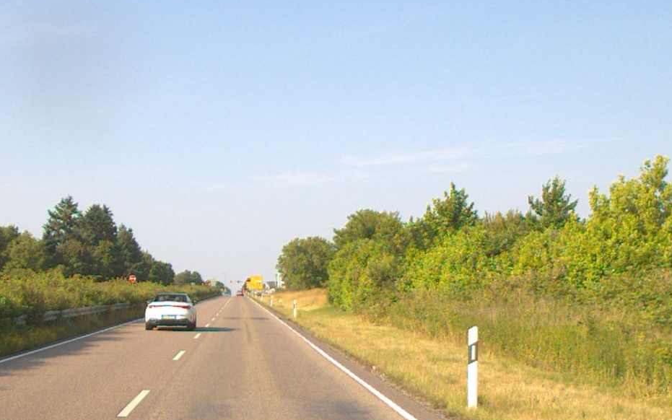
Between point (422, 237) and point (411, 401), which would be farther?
point (422, 237)

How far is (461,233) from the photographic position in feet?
179

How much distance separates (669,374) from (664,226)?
23.9 m

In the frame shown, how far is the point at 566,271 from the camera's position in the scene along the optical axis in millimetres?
44855

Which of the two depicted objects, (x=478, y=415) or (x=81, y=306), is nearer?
(x=478, y=415)

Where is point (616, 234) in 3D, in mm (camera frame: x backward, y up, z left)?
(-43454, -897, -10228)

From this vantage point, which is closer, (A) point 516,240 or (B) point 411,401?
(B) point 411,401

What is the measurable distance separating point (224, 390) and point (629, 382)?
7968mm

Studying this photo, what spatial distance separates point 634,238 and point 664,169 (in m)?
2.92

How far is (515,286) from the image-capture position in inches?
1754

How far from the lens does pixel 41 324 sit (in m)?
34.5

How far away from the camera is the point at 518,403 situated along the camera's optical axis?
53.7 feet

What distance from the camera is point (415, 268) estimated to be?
58.9m

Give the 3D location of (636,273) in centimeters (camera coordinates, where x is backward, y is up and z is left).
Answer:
(-3696, -193, -937)

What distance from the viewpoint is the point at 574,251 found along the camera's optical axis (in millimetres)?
45307

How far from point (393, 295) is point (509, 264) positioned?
31.2 ft

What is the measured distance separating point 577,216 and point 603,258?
11330 mm

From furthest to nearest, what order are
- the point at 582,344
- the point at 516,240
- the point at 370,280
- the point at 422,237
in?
the point at 370,280, the point at 422,237, the point at 516,240, the point at 582,344

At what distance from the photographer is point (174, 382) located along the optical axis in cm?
1949

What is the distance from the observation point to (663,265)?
3566 cm

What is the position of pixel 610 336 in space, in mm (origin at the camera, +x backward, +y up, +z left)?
(-25249, -2601, -5857)

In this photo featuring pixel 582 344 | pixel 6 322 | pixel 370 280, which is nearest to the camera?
pixel 582 344

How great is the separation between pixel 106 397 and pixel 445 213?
4359 cm
